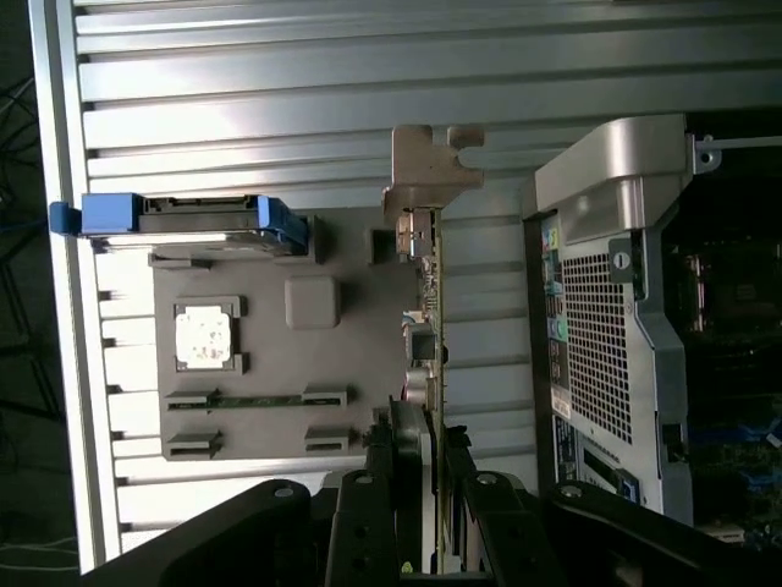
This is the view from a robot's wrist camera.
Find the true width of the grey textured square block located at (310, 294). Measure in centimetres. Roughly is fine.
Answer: 3cm
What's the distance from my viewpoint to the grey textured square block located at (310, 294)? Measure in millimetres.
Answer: 262mm
